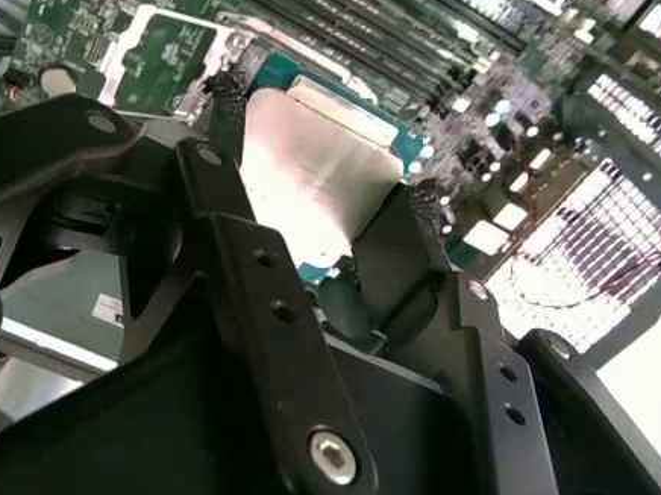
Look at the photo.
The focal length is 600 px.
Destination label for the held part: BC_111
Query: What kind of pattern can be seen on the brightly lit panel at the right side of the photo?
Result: It has a grid of small openings, like a mesh or vent.
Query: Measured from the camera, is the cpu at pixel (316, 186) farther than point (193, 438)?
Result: Yes.
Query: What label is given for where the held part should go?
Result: BC_111
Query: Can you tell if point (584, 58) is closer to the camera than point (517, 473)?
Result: No.
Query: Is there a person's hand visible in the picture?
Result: No, none is visible.
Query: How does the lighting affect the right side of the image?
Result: It is overexposed there, with bright areas washed out to white.
